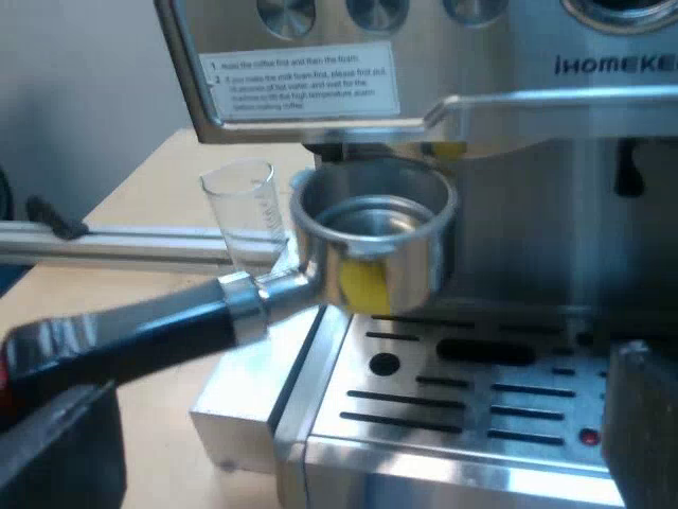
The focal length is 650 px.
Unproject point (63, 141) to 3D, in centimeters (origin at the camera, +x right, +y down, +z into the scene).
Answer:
(-59.3, -25.9, 135.6)

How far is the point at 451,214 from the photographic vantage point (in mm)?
232

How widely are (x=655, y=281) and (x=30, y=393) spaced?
1.034ft

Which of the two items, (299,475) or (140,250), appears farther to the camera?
(140,250)

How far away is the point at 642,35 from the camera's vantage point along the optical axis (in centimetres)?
18.8

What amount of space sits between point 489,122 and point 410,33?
0.129 feet

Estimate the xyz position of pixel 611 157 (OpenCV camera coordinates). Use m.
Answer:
(0.131, -0.054, 0.326)

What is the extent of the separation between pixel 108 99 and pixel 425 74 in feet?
3.92

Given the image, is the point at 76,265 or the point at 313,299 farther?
the point at 76,265

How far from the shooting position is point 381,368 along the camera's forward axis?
1.233 ft

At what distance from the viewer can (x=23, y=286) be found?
606 mm

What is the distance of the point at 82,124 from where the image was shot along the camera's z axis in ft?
4.32

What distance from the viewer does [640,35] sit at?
189 mm

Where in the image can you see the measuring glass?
(246,212)

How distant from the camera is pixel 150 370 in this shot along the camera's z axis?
0.22 m

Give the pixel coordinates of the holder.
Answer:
(371, 228)

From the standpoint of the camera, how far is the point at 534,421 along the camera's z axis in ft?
1.08

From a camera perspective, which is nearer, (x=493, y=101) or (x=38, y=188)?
(x=493, y=101)

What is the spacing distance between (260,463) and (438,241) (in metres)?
0.23
